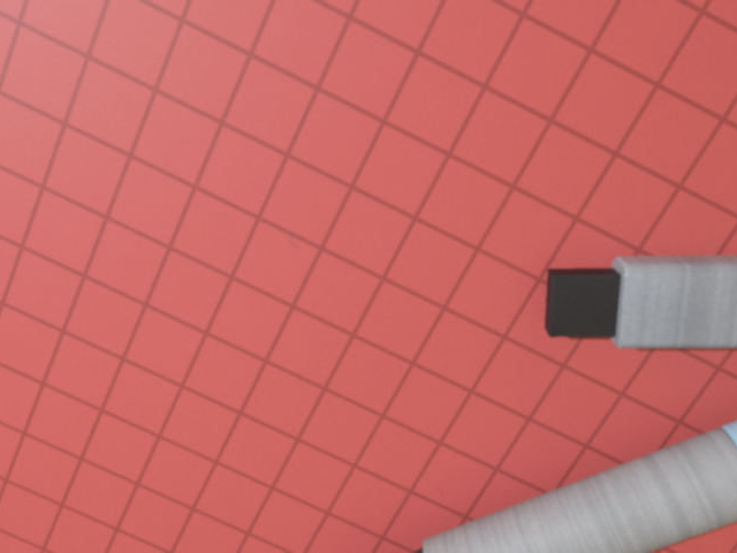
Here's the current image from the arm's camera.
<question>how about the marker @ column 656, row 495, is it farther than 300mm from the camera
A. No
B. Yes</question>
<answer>A. No</answer>
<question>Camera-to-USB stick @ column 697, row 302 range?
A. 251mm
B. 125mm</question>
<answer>B. 125mm</answer>
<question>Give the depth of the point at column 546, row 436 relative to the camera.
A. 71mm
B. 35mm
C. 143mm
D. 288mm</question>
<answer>C. 143mm</answer>
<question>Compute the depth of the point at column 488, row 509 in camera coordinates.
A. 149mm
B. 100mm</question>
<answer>A. 149mm</answer>
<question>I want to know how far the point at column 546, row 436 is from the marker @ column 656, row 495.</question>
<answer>23mm</answer>
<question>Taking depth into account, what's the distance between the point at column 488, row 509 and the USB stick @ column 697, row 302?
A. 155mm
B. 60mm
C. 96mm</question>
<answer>B. 60mm</answer>
